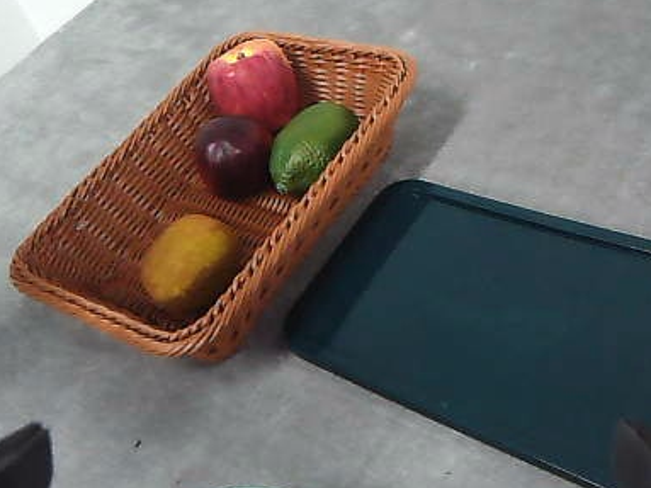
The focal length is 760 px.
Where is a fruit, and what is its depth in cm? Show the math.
Position in the image: (189, 257)
Edges: (156, 306), (221, 223)
Size in the image = √((221 − 156)² + (306 − 223)²) = 105 px
Real size ≈ 6.9 cm
Distance = focal length × real size / size in the image = 760 × 6.9 / 105 = 49.9 cm
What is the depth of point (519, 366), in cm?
44.2
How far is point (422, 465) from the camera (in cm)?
42.3
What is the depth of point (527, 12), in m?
0.663
